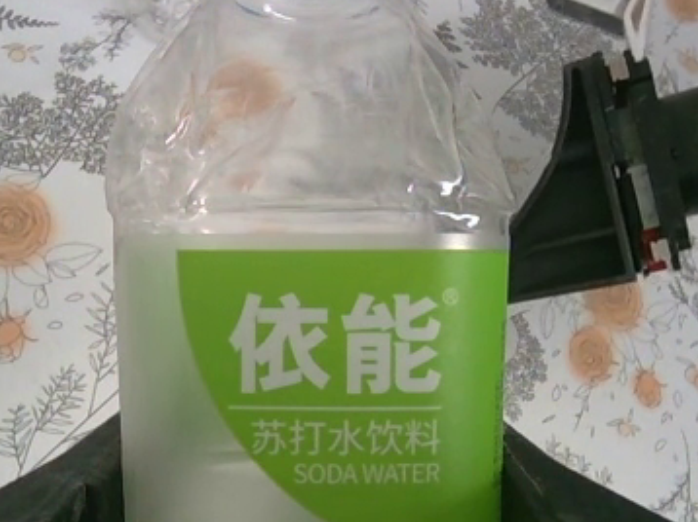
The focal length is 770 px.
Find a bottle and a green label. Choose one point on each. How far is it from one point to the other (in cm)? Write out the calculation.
Bottle: at (309, 197), depth ~ 9.5 cm
Green label: at (348, 363), depth ~ 9.3 cm
Difference across the image ~ 2.1 cm
Depth difference = 9.5 - 9.3 = 0.2 cm
Straight-line distance = sqrt(difference across the image**2 + depth difference**2) = sqrt(2.1**2 + 0.2**2) = 2.1 cm
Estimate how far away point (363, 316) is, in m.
0.093
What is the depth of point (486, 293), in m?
0.098
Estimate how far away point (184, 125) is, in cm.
10.2
